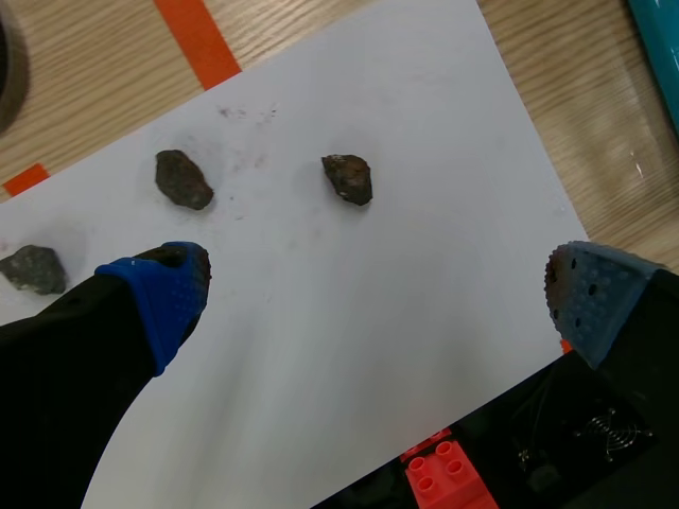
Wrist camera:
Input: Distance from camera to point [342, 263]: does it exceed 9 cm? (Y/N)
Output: Y.
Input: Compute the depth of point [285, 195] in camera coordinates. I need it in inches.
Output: 8.0
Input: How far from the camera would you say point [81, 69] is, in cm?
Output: 18.9
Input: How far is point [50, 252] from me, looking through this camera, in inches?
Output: 7.4
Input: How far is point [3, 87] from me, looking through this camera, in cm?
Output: 18.1
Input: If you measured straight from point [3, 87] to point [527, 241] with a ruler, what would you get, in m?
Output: 0.259
